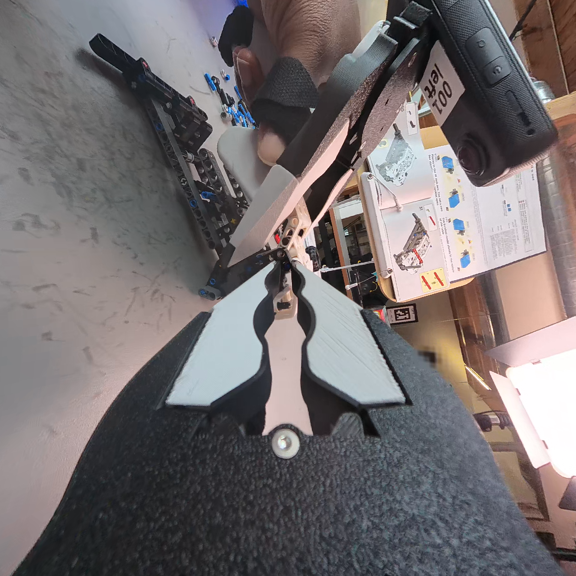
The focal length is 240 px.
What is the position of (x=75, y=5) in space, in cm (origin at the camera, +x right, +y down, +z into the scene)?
(-12.1, -16.0, 13.7)

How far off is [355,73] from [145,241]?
142 mm

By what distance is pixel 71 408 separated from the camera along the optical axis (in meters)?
0.098

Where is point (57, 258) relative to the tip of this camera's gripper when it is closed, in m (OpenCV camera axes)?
(-0.100, 0.002, -0.048)

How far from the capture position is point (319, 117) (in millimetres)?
112

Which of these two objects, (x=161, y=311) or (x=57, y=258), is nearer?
(x=57, y=258)

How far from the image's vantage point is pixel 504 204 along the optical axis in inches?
21.57

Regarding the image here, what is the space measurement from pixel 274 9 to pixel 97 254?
15.0 centimetres

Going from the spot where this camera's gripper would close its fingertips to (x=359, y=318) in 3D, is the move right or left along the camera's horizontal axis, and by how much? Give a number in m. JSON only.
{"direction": "right", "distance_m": 0.027}

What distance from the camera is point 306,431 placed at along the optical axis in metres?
0.332

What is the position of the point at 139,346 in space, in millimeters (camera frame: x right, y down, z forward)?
(-81, 32, 132)

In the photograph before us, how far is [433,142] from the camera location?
1.641 ft

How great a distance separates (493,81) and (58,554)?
214mm

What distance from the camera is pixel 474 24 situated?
11.6 cm

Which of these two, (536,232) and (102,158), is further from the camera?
(536,232)

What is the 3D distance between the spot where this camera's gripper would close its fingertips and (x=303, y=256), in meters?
0.032

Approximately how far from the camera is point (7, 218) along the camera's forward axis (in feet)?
0.302

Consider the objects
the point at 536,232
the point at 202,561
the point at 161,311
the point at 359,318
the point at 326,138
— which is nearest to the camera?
the point at 202,561

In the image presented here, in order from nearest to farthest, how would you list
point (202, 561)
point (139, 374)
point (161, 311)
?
1. point (202, 561)
2. point (139, 374)
3. point (161, 311)

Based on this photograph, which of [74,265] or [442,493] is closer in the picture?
[442,493]

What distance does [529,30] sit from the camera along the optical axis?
287.4 cm

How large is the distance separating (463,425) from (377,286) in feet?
8.922

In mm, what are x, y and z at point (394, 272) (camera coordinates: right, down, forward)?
(222, -33, 502)

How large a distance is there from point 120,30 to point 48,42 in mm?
70

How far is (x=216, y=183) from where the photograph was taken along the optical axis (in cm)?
18.2

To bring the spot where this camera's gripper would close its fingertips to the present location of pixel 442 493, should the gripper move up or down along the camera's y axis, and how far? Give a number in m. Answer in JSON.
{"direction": "down", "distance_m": 0.052}

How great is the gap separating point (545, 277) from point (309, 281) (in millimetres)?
3938
